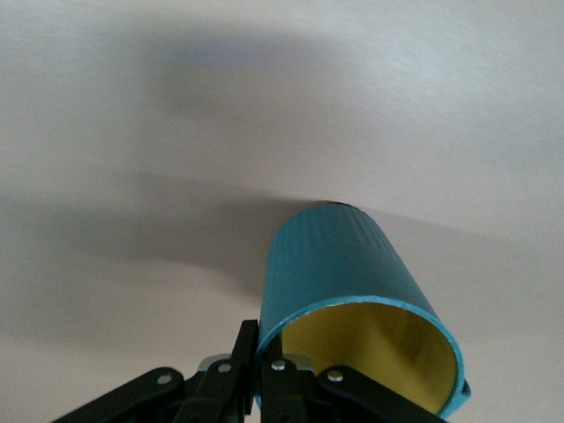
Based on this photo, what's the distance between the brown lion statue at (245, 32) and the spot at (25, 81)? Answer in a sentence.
I can't tell, because I don't see any brown lion statue.
